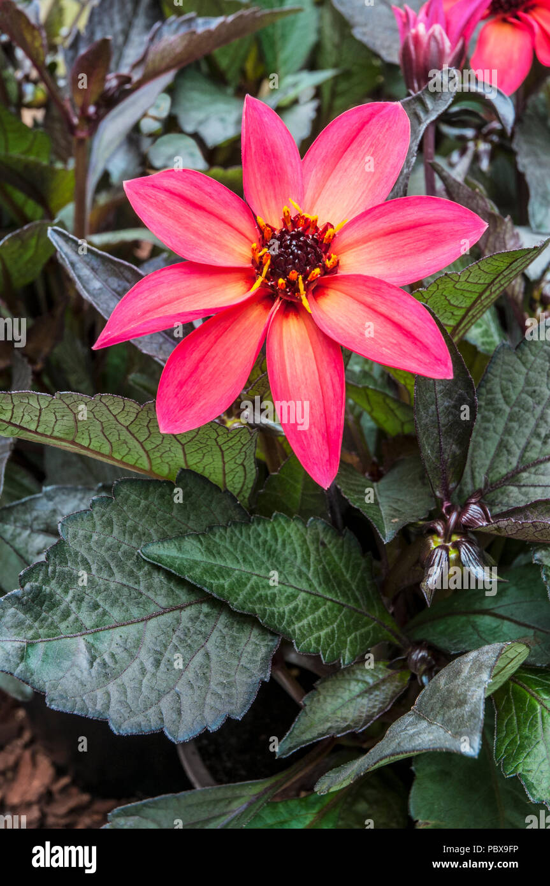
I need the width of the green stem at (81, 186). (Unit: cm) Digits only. 0.3
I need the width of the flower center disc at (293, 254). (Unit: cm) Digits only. 1.8
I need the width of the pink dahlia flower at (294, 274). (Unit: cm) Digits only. 7.6
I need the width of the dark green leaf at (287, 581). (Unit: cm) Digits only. 2.7
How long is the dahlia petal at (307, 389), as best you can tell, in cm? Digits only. 3.8
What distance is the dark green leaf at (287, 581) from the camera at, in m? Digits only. 0.276
